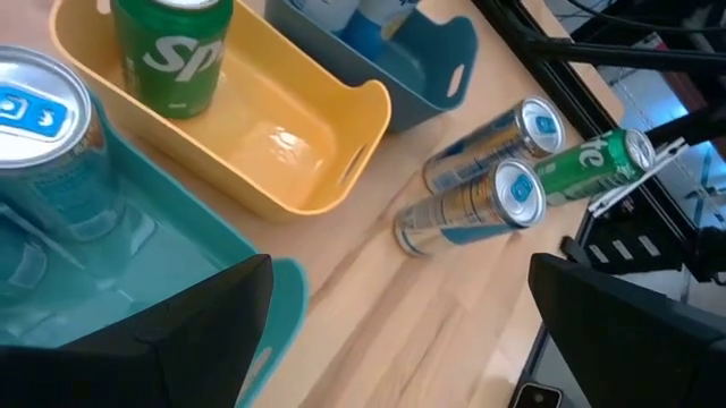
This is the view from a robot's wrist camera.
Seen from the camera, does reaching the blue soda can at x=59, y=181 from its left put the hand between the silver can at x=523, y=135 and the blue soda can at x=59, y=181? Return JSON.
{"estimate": "no"}
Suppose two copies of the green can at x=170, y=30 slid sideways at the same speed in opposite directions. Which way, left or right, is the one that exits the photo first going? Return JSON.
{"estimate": "left"}
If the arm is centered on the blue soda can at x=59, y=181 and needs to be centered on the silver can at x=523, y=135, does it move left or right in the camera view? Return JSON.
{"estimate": "right"}
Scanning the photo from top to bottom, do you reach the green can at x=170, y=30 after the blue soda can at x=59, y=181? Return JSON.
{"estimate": "no"}
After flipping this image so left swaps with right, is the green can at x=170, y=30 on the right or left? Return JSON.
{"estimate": "right"}
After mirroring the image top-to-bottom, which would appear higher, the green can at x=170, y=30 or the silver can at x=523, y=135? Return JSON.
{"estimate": "the silver can"}
